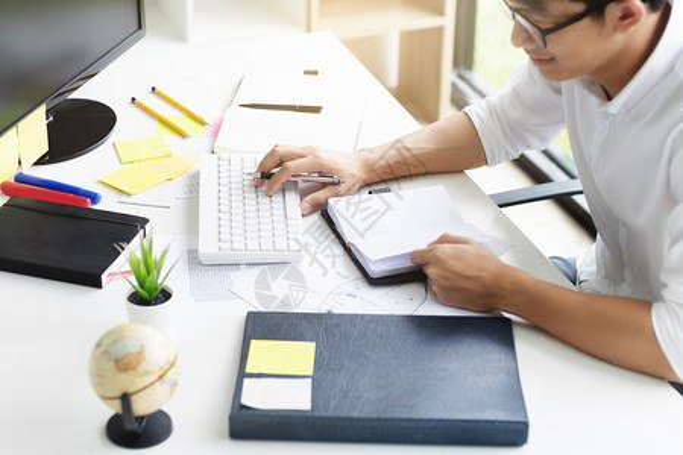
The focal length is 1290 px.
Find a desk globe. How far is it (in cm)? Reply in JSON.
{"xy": [135, 382], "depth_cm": 135.9}
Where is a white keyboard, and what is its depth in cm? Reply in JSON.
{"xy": [245, 216], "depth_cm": 176.0}
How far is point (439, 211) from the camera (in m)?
1.78
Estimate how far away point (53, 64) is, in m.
1.87
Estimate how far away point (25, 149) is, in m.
1.85
